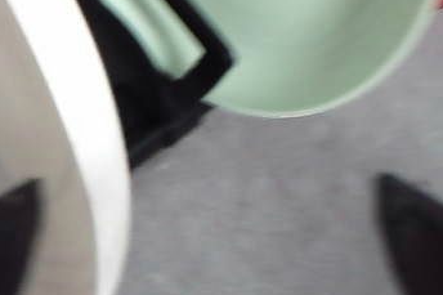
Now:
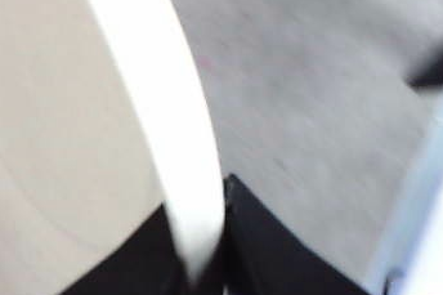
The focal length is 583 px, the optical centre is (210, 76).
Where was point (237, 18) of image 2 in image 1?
out of view
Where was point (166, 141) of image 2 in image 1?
moved
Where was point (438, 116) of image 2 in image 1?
out of view
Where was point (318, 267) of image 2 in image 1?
on the gripper
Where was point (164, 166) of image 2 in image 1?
moved
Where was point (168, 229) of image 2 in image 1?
on the gripper
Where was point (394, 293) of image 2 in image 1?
out of view
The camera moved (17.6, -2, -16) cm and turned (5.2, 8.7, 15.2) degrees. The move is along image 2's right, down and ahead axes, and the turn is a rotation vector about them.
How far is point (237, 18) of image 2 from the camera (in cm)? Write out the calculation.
Match in image 1: out of view, so can't triangulate
Depth by eye ≈ 66.8 cm
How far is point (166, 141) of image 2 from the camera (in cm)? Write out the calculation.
Match in image 1: it moved, so can't triangulate
Depth by eye ≈ 8.7 cm
